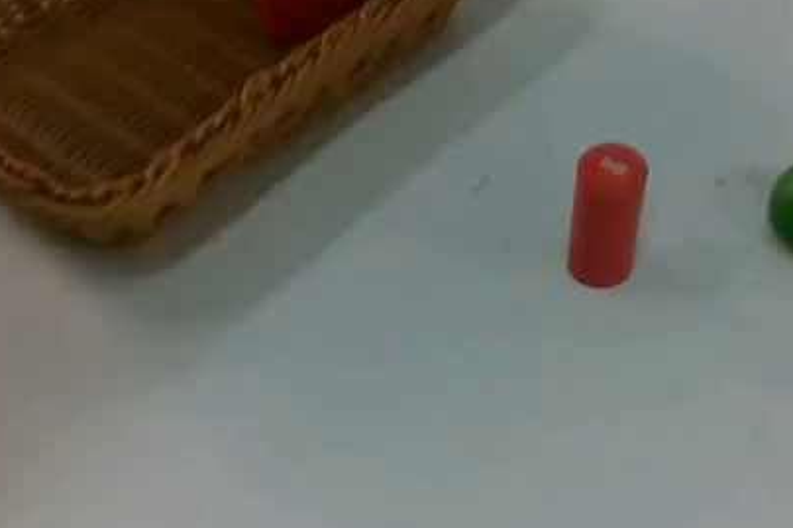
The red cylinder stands 0.060 metres high.
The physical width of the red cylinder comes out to 0.026 metres.
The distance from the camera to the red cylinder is 0.474 metres.
